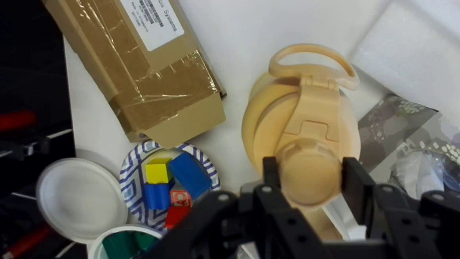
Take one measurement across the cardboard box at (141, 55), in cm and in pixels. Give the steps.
Physical size ≈ 13.7 cm
Edge pixels: (96, 84), (190, 25)
Size in the image = √((190 − 96)² + (84 − 25)²) = 111 px
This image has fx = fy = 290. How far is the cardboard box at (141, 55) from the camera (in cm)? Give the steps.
Depth = focal length × physical size / size in the image = 290 × 13.7 / 111 = 35.8 cm
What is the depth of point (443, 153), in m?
0.273
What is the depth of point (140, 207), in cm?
43.4
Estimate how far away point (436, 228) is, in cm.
11.5
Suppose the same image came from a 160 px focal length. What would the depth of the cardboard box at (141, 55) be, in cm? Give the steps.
Depth = focal length × physical size / size in the image = 160 × 13.7 / 111 = 19.7 cm
